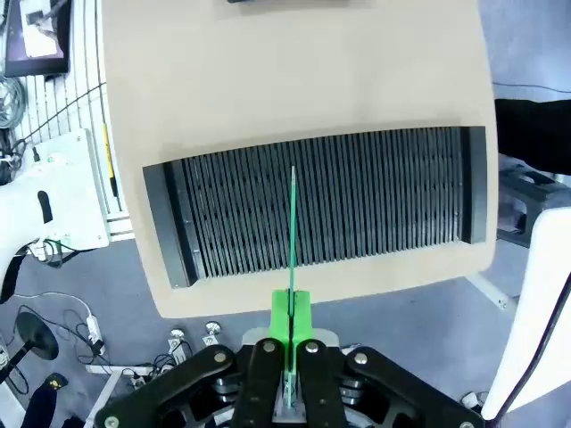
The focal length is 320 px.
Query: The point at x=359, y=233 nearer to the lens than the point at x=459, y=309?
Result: Yes.
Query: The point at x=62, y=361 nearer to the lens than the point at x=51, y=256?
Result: No.
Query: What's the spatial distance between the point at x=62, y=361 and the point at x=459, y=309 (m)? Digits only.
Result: 2.52
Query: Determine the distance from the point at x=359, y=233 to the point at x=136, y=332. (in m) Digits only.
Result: 1.56
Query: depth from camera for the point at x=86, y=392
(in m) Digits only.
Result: 1.71
